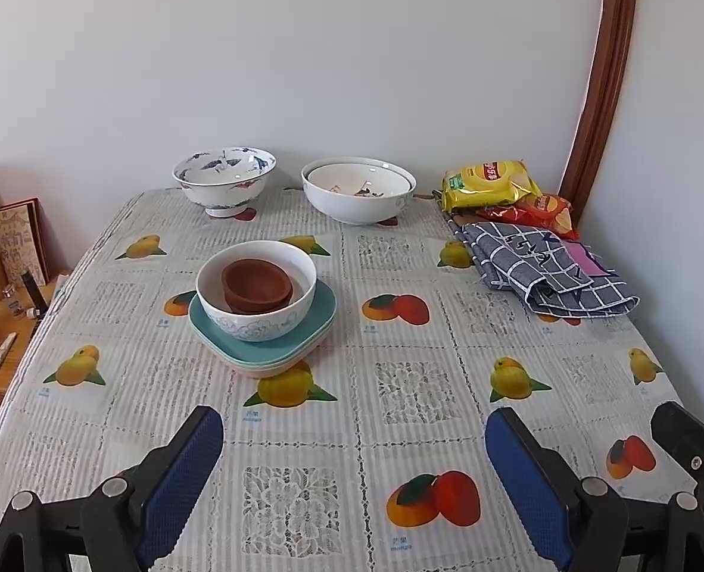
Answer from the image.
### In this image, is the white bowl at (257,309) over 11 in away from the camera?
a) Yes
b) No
a

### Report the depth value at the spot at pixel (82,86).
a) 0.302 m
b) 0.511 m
b

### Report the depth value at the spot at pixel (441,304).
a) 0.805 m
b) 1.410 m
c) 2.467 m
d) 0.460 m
d

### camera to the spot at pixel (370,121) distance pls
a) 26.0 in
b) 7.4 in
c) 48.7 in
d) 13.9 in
a

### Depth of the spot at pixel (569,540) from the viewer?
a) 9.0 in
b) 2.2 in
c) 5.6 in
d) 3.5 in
b

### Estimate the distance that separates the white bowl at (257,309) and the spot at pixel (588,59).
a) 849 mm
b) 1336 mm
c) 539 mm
a

